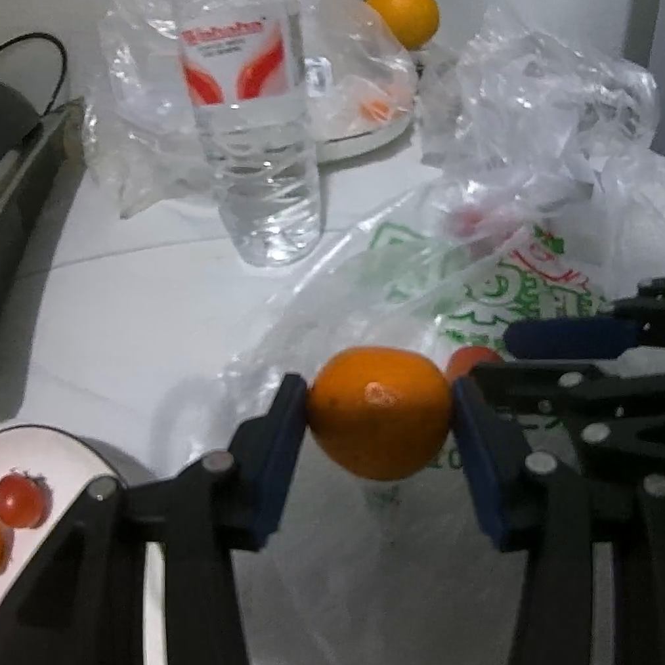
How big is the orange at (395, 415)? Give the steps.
Real span: about 4.1 cm
Edges: (307, 398), (448, 426)
Span in pixels = sqrt((448 - 307)^2 + (426 - 398)^2) = 144 px
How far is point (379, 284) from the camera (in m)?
0.197
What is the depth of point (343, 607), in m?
0.114
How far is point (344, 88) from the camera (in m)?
0.299
